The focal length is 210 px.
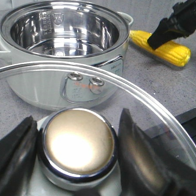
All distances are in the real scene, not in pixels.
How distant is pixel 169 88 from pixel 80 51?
8.57 inches

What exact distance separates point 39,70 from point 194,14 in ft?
1.201

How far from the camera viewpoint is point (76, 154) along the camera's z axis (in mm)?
102

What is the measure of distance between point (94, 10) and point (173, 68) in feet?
0.796

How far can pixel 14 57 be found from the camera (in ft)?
1.086

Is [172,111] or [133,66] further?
[133,66]

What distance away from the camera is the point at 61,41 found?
1.635ft

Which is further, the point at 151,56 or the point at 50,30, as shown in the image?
the point at 151,56

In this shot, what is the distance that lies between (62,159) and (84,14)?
433 mm

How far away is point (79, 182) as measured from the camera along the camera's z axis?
0.096 meters

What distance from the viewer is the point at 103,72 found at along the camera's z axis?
0.739 ft

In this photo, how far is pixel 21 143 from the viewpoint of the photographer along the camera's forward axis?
3.52 inches

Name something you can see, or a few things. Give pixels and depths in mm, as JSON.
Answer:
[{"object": "lid knob", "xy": [78, 141], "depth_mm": 107}]

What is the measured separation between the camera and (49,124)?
0.363 ft

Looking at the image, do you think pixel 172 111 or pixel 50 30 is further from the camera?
pixel 50 30

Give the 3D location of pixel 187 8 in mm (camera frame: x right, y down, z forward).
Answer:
(184, -186, 449)

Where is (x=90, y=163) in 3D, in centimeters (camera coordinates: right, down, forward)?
(-0.4, 3.0, 10.0)

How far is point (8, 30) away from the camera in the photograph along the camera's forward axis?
370 millimetres
